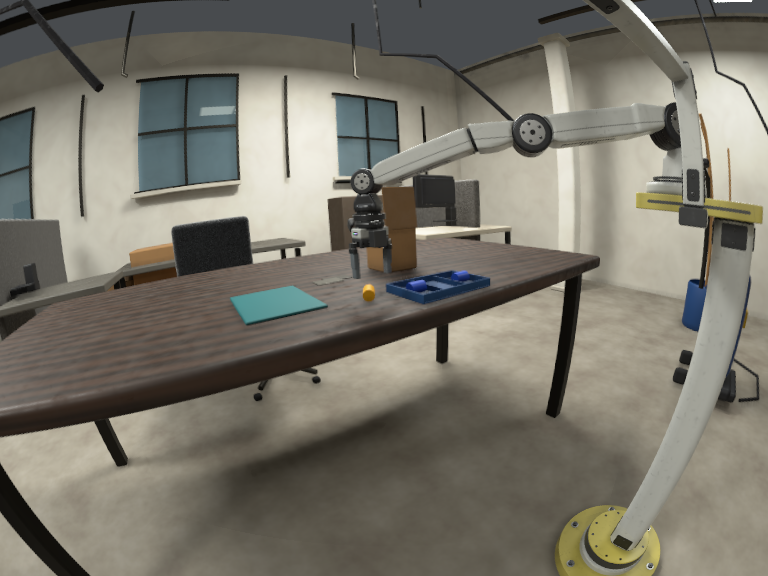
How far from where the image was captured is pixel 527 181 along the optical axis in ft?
14.203

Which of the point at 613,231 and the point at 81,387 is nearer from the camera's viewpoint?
the point at 81,387

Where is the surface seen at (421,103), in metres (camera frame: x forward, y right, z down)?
(4.660, 0.598, -2.943)

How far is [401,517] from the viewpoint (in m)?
0.927

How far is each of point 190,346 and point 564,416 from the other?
1.576 m

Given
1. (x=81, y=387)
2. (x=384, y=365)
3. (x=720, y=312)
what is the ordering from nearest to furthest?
(x=81, y=387)
(x=720, y=312)
(x=384, y=365)

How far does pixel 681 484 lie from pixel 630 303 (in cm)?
259.2

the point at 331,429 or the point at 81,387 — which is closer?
the point at 81,387

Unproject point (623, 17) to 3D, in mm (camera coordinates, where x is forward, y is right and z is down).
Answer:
(172, 223, -252)

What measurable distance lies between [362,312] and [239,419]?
1.262 meters

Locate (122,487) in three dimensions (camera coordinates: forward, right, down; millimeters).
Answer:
(897, -1112, 848)

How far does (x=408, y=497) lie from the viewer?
101.7 centimetres

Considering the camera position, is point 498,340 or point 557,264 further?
point 498,340

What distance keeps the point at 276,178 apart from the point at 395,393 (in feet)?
10.083

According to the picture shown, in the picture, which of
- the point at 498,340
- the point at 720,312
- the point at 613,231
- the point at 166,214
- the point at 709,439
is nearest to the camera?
the point at 720,312

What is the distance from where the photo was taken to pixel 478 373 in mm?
1867

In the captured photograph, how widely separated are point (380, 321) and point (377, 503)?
31.86 inches

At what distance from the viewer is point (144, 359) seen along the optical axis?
443 mm

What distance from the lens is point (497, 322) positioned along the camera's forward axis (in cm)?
265.0

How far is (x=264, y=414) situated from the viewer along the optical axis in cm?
154.5

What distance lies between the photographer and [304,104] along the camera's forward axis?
3.683 metres

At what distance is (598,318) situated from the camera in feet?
8.247

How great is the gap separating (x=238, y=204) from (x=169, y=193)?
2.780 feet
